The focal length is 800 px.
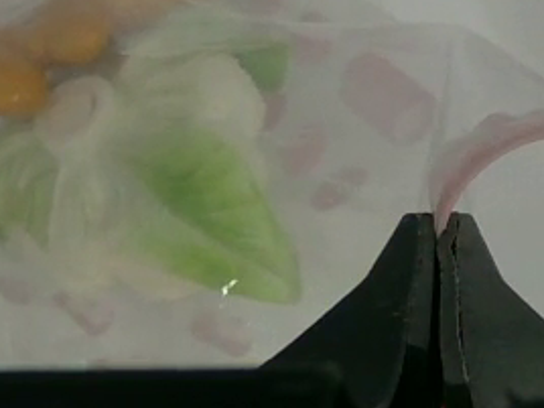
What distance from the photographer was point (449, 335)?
0.298ft

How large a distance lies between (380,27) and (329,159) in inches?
3.38

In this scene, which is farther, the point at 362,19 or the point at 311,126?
the point at 362,19

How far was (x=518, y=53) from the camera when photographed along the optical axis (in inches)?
17.64

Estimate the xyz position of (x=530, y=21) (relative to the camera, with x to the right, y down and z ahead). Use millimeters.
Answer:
(155, -110, 455)

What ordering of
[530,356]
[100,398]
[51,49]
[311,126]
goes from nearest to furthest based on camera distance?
[100,398] → [530,356] → [51,49] → [311,126]

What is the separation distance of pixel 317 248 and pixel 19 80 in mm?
148

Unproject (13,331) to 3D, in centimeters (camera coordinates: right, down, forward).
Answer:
(-10.1, 5.0, 34.9)

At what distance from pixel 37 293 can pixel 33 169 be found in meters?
0.05

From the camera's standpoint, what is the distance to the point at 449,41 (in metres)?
0.44

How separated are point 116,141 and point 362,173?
4.66 inches

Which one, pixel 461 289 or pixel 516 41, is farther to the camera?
pixel 516 41

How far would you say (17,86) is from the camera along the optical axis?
35.4cm

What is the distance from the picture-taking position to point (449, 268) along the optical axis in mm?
114

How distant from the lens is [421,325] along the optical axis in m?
0.09

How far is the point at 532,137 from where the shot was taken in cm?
42.9

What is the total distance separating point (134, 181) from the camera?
34.2 cm

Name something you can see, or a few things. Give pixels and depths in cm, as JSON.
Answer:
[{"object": "pink zip strip", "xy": [538, 126], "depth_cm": 43.2}]
